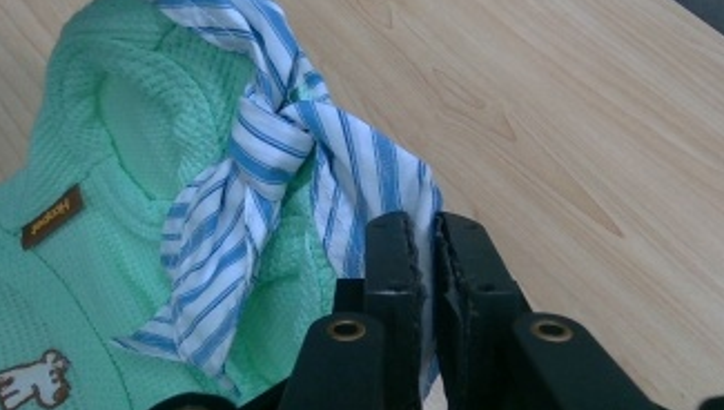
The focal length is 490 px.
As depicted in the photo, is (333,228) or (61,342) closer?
(333,228)

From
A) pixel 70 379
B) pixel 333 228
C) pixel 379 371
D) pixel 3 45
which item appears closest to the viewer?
pixel 379 371

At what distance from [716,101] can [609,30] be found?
77mm

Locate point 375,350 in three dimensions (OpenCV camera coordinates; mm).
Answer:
(2, 19, 64)

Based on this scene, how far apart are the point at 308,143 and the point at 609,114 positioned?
9.10 inches

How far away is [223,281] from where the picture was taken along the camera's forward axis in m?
0.102

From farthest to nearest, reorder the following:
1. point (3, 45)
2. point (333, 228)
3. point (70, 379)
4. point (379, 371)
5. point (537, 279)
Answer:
point (3, 45) → point (537, 279) → point (70, 379) → point (333, 228) → point (379, 371)

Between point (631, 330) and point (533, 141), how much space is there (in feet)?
0.346

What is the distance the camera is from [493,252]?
8.3cm

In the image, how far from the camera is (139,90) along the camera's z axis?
0.423ft

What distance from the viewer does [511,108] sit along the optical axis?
265 millimetres

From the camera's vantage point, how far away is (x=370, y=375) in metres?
0.059

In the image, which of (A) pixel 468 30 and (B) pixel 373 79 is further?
(A) pixel 468 30

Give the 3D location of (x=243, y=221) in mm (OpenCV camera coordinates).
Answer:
(-25, 4, 102)

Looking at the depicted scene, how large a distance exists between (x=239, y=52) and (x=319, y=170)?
0.036 m

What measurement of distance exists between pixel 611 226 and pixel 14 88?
30.0 centimetres

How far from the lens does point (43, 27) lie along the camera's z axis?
26.1cm

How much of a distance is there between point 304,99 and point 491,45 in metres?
0.218

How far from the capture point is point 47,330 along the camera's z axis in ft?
0.603

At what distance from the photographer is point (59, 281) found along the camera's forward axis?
0.595ft

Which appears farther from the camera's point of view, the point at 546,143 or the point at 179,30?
the point at 546,143

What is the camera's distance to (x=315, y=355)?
0.207 ft

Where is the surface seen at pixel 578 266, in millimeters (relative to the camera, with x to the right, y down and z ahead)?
(102, 29, 222)
